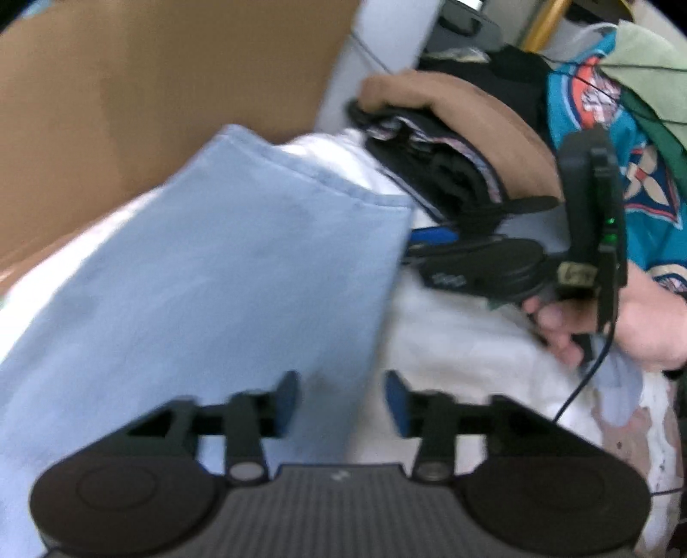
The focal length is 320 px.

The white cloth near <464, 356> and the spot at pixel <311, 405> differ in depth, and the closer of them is the spot at pixel <311, 405>.
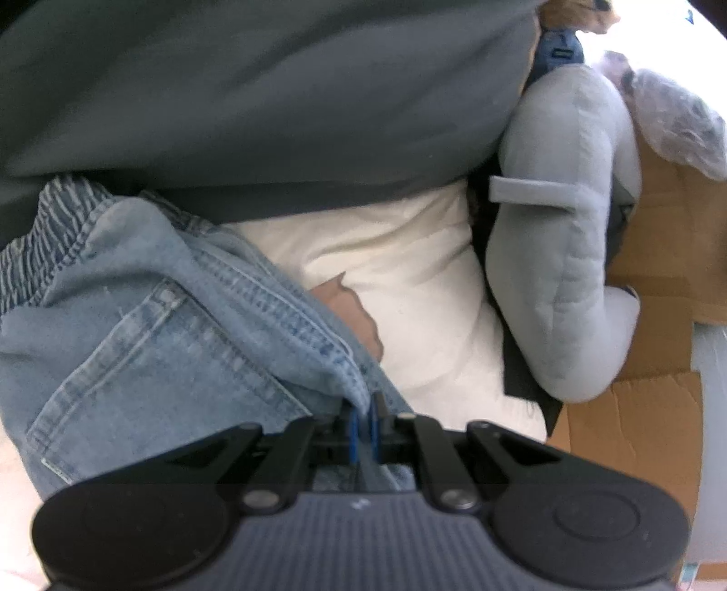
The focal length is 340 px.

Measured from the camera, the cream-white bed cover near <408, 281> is 0.213m away.
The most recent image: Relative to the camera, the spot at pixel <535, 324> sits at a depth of 0.200m.
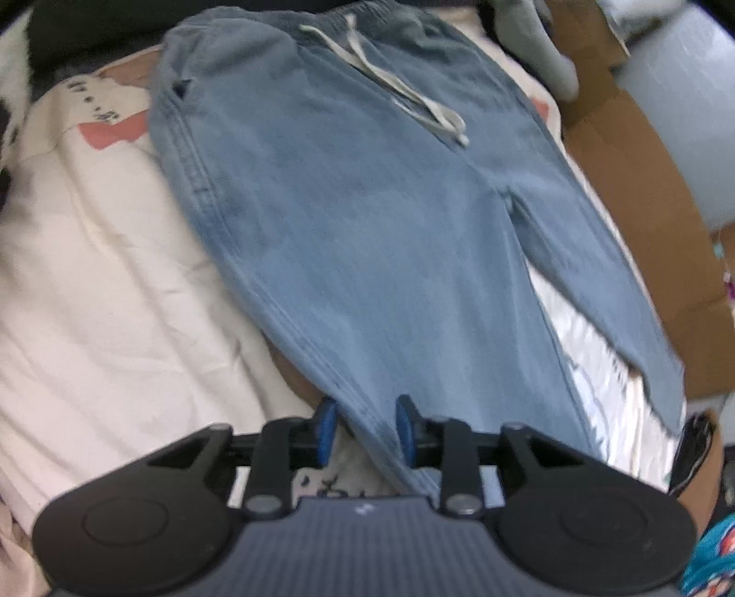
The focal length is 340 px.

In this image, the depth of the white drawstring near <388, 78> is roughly 0.283m.
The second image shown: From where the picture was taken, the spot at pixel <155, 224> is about 0.120m away.
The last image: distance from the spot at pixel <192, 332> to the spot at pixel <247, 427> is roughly 0.058m
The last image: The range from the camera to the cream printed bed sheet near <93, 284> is 0.143m.
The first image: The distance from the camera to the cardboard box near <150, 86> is 0.174m.
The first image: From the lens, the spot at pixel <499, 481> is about 0.051m away.
